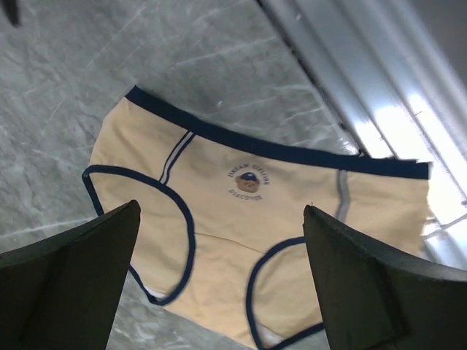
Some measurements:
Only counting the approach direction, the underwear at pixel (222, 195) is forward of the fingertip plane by 81 millimeters.
